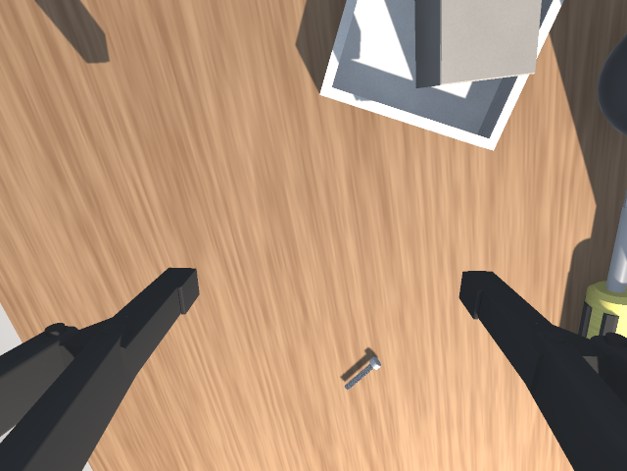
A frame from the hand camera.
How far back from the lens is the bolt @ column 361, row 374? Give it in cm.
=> About 24.0 cm
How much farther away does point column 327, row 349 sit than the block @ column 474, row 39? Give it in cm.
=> About 10.1 cm
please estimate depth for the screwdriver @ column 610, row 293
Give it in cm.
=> About 20.2 cm
